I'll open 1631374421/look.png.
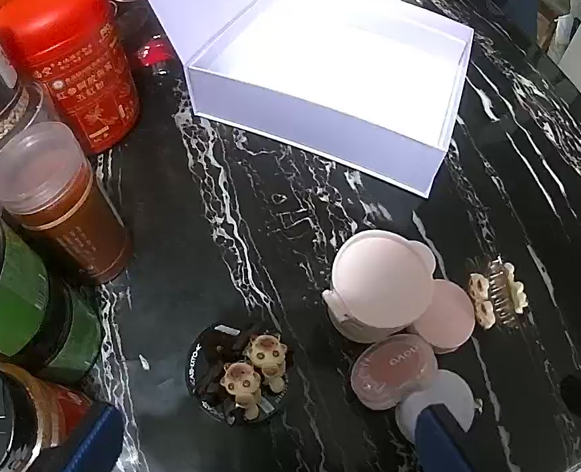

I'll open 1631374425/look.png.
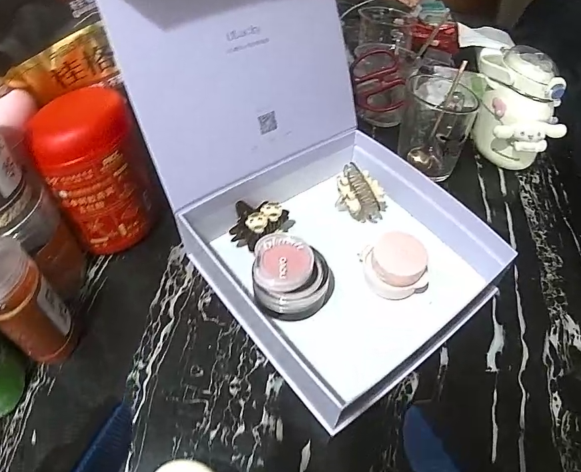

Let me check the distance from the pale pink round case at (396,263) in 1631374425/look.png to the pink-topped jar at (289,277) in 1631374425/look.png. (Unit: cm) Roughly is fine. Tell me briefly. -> Best guess: 9 cm.
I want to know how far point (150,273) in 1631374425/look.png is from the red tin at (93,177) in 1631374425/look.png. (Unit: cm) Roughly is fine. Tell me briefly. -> My estimate is 12 cm.
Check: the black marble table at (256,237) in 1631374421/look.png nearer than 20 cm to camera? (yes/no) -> no
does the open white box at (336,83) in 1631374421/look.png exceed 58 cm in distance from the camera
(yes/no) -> no
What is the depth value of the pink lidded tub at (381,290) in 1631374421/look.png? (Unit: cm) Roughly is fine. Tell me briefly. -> Roughly 22 cm.
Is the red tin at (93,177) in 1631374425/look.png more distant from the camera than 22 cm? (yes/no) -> yes
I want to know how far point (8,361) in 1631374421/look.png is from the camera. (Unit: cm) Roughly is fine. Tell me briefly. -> It's about 18 cm away.
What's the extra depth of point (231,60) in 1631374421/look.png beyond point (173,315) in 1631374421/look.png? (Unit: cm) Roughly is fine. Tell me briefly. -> Estimated 11 cm.
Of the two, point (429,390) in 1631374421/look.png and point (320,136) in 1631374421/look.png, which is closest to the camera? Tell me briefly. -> Pretty sure it's point (429,390) in 1631374421/look.png.
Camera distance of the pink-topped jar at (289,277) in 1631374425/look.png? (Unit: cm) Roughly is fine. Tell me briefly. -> The depth is 34 cm.
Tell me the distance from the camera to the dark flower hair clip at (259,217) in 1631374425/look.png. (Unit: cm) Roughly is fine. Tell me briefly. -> 38 cm or so.
